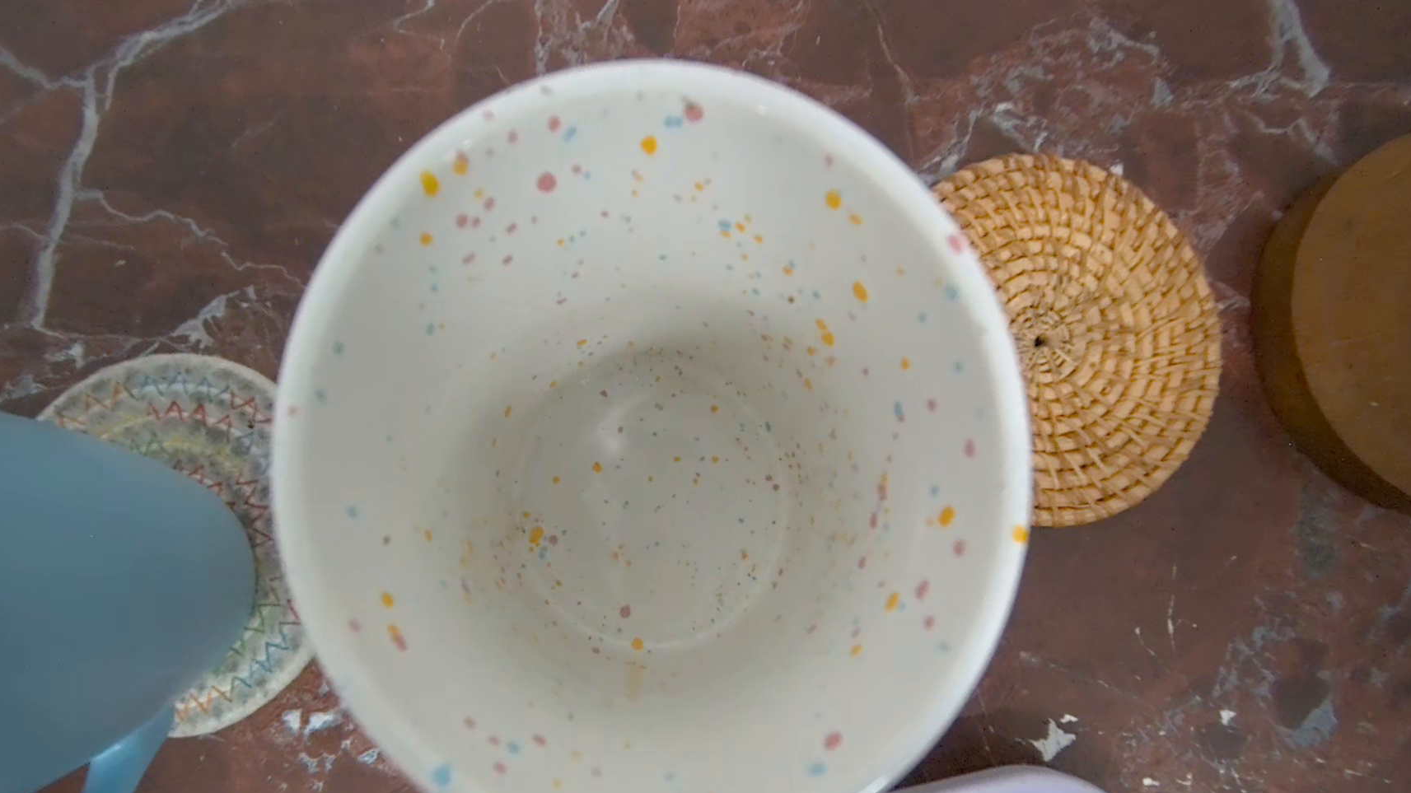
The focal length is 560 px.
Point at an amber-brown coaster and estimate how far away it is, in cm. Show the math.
Location: (1093, 266)
Edges: (1048, 157), (1149, 493)
Size in pixels = sqrt((1149 - 1048)**2 + (493 - 157)**2) = 351 px
True size ~ 10.1 cm
Depth = focal length * true size / size in pixels = 560 * 10.1 / 351 = 16.1 cm
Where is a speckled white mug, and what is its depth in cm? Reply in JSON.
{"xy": [653, 468], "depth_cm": 14.5}
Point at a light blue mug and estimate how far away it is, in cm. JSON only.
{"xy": [60, 571], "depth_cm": 10.2}
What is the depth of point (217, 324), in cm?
17.7
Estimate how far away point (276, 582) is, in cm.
16.5
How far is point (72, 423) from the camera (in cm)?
16.8
